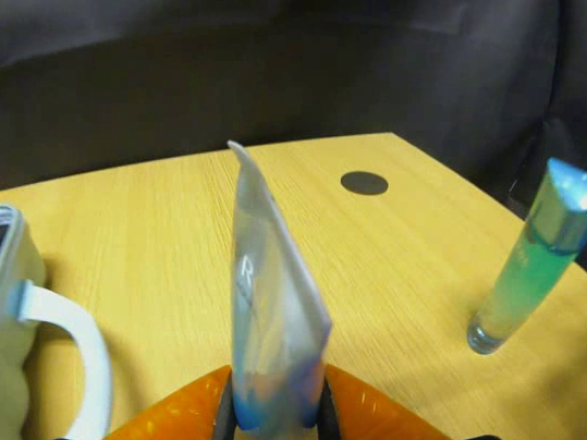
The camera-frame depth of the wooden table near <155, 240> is 29.2 centimeters.
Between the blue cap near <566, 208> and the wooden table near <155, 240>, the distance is 30.1 centimeters.
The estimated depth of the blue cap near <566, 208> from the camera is 12.4 centimeters.
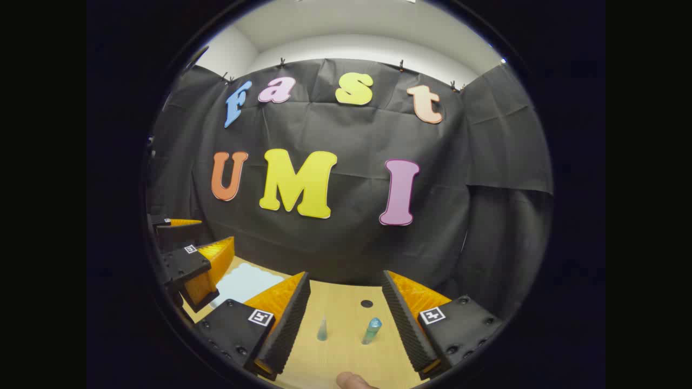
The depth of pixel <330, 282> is 71.1 centimeters.
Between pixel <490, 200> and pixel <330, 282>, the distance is 89.3 centimeters.
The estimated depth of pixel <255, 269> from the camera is 71.4 centimeters.
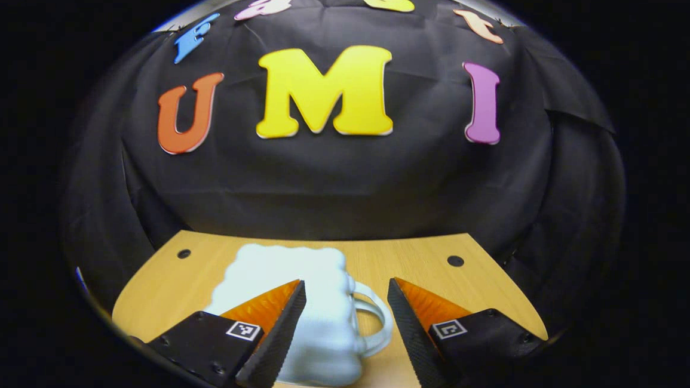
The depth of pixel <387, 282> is 39.6 centimeters.
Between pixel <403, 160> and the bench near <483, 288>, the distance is 43.0 centimeters.
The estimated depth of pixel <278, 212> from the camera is 52.0 centimeters.
